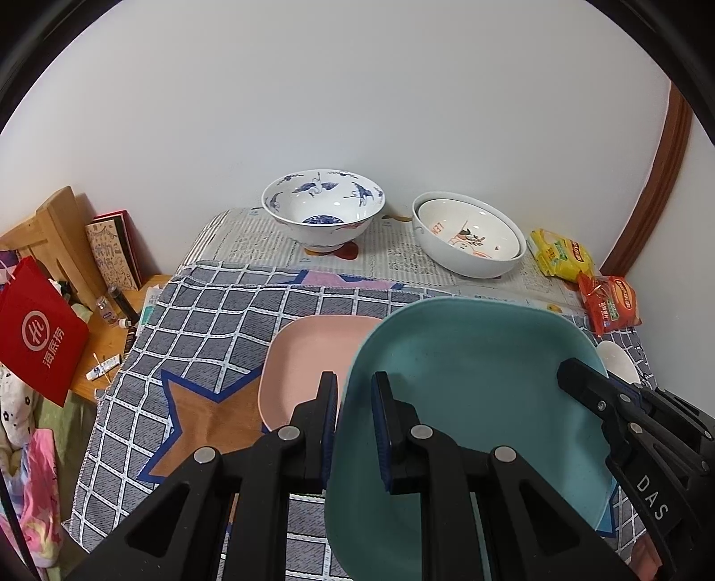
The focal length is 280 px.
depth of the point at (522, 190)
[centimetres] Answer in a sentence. The point at (522, 190) appears at a camera distance of 43.4 cm.
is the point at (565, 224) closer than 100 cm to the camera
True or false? true
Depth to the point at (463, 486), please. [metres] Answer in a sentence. The camera sees the point at (463, 486) at a depth of 0.055 m.
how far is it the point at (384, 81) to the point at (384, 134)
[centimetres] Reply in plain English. Straight-line distance, the point at (384, 81) to the point at (384, 134): 9.7 cm.
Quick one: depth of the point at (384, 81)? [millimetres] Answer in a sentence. Measured from the camera, the point at (384, 81) is 318 mm away.
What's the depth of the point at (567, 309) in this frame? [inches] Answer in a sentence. Looking through the camera, the point at (567, 309) is about 14.8 in away.
